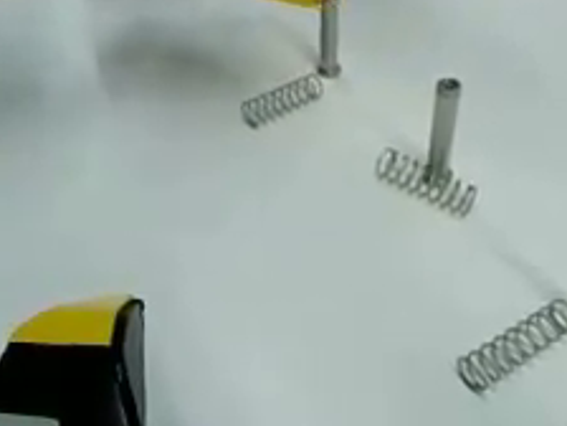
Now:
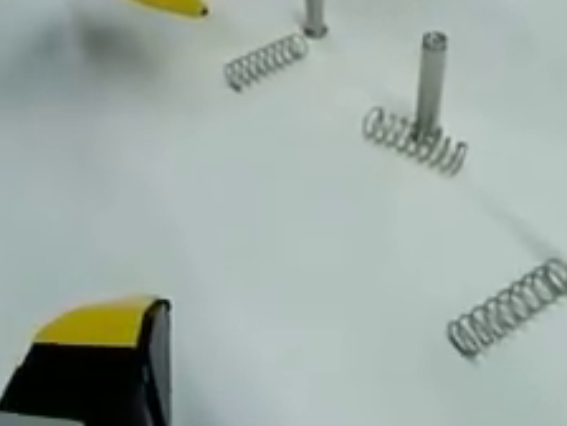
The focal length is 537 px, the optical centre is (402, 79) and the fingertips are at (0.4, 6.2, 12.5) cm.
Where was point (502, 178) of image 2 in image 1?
[510, 219]
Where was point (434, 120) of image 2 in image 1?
[445, 162]
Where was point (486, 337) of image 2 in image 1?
[494, 372]
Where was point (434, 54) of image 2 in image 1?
[447, 100]
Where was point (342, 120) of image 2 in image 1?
[355, 160]
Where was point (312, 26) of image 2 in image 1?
[326, 65]
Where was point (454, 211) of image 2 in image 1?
[462, 253]
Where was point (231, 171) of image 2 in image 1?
[246, 206]
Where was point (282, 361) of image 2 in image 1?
[289, 393]
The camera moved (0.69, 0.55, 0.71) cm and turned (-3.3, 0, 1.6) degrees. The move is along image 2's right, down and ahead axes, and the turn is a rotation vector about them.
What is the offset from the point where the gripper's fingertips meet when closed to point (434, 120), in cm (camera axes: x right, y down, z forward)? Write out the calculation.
Same point in image 1: (445, 162)
Lens distortion: small
Corrected for the turn = (445, 162) rotated by (3.3, 0, -1.6) degrees = (447, 129)
Disparity in x = 447 - 434 = 13 px
Pixels from centre = 447 - 402 = 45 px
Depth = (focal length * move right - pixels from centre * move ahead) / disparity = (537 * 0.69 - 45 * 0.71) / 13 = (370.53 - 31.95) / 13 = 338.58 / 13 = 26.0 cm
Right of the camera = (x - centre x) * depth / focal length = (434 - 402) * 26.0 / 537 = 1.5 cm
Down from the camera = (y - centre y) * depth / focal length = (120 - 79) * 26.0 / 537 = 2.0 cm
From the fingertips = (right, down, depth) - fingertips = (1.5, 2.0, 26.0) - (0.4, 6.2, 12.5) = (1.1, -4.2, 13.5) cm
Between the fingers? no
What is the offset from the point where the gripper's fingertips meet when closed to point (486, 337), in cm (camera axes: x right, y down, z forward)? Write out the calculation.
Same point in image 1: (494, 372)
Lens distortion: too large to triangulate
Depth by eye: about 18.1 cm
Right of the camera: about 3.1 cm
Down from the camera: about 9.5 cm
From the fingertips = (right, down, depth) - fingertips = (3.1, 9.5, 18.1) - (0.4, 6.2, 12.5) = (2.7, 3.3, 5.6) cm
Between the fingers? no
